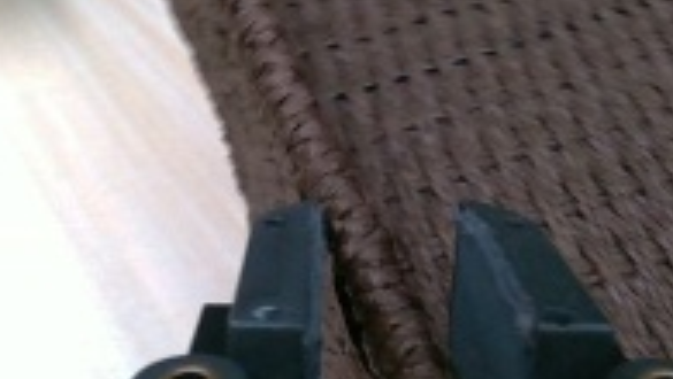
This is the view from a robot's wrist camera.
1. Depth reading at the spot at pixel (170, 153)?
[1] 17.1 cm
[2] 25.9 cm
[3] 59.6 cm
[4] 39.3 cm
2
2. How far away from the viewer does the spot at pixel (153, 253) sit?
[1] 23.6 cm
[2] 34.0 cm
1
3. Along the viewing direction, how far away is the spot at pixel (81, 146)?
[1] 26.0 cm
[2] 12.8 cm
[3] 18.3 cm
1
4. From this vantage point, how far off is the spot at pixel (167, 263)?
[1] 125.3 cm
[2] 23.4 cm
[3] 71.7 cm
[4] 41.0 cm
2
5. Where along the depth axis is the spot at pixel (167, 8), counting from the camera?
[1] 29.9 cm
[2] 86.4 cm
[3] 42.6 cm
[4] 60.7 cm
1
